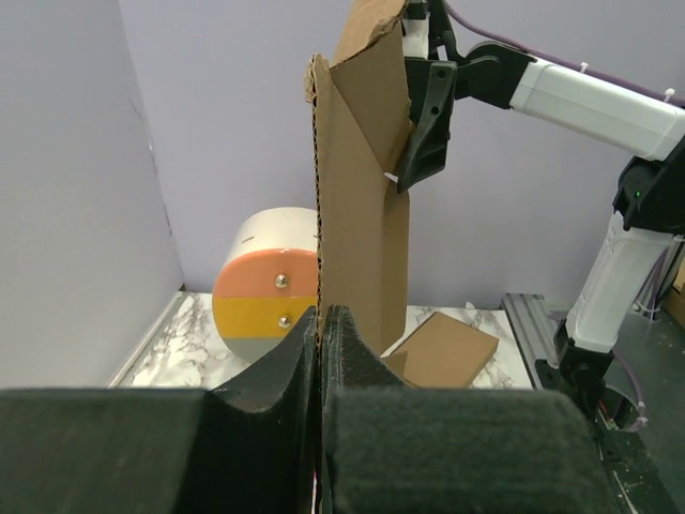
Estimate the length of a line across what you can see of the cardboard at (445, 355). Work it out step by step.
Real span ≈ 13.8 cm
Edges: (415, 331), (474, 378)
Span in the image = √((474 - 415)² + (378 - 331)²) = 75 px
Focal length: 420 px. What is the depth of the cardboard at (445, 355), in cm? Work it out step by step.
Depth = focal length · real span / span in the image = 420 · 13.8 / 75 = 77.3 cm
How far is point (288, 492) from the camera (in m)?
0.065
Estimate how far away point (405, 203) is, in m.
0.411
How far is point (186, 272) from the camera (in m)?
0.992
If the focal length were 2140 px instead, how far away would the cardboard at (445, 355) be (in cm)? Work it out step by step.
Depth = focal length · real span / span in the image = 2140 · 13.8 / 75 = 393.8 cm
